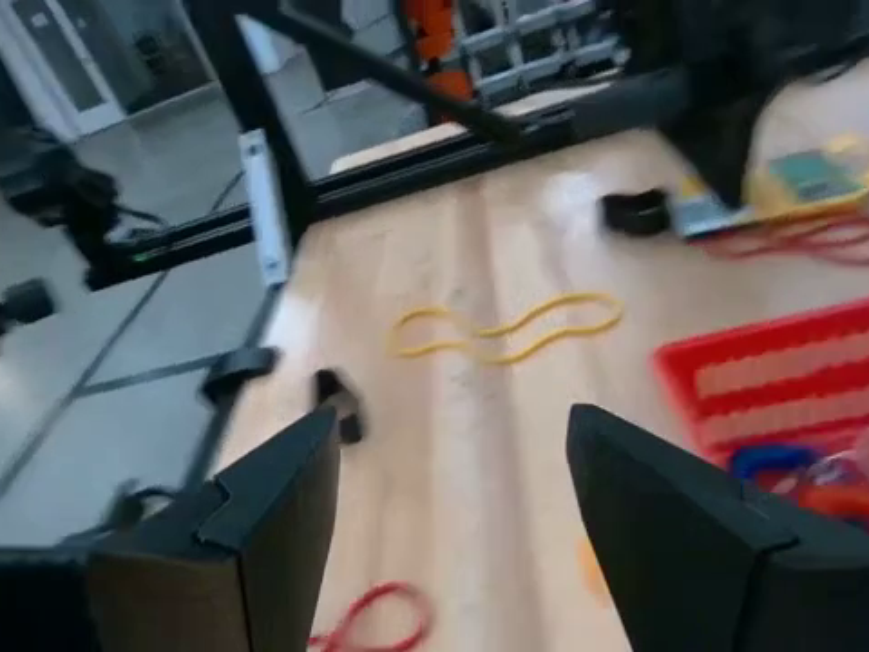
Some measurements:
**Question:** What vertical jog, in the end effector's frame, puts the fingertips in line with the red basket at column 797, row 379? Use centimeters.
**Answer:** 4.3 centimeters down.

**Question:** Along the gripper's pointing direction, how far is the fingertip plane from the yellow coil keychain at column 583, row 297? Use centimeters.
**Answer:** 25.4 centimeters.

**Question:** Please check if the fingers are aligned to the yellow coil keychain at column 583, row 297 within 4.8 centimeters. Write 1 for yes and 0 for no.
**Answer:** 0

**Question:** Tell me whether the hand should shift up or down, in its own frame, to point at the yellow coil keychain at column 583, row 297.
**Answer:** Down.

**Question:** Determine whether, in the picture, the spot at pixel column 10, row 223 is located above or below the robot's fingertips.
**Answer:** Above.

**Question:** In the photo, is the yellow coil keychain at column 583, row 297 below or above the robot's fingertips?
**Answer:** Above.

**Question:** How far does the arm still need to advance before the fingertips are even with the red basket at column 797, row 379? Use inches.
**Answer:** 4.4 inches.

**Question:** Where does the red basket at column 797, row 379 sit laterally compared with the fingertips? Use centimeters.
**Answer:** 14.7 centimeters to the right.

